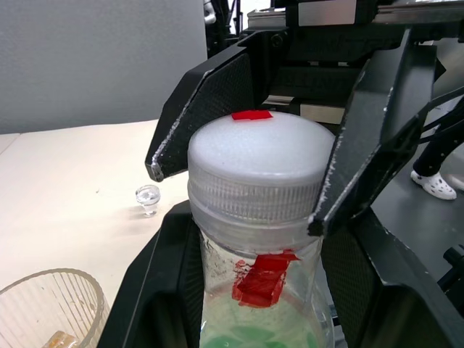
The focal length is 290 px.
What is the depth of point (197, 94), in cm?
7.3
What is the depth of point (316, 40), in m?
0.099
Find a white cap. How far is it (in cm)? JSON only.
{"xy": [257, 170], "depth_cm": 5.5}
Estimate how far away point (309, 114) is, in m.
0.115
